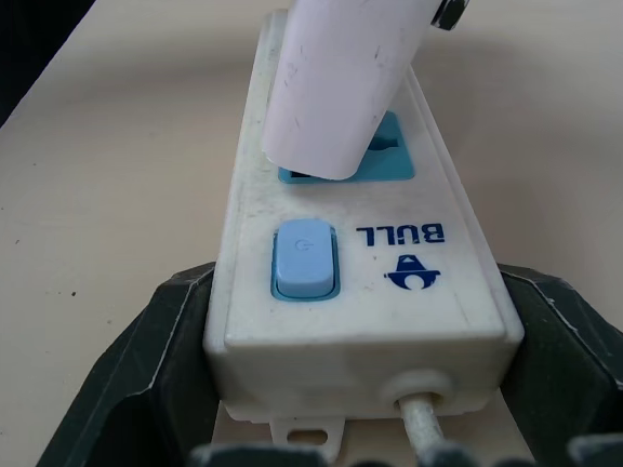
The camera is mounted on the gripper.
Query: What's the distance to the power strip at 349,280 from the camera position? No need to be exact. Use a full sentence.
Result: In this image, the depth of the power strip at 349,280 is roughly 0.08m.
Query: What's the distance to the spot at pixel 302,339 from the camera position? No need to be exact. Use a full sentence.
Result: In this image, the depth of the spot at pixel 302,339 is roughly 0.07m.
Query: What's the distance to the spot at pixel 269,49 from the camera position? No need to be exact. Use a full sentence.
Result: In this image, the depth of the spot at pixel 269,49 is roughly 0.16m.
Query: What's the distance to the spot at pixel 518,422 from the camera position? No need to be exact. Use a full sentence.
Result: In this image, the depth of the spot at pixel 518,422 is roughly 0.07m.
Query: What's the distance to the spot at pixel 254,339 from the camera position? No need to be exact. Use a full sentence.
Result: In this image, the depth of the spot at pixel 254,339 is roughly 0.07m.
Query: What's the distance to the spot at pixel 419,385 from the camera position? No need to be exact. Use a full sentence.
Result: In this image, the depth of the spot at pixel 419,385 is roughly 0.08m.
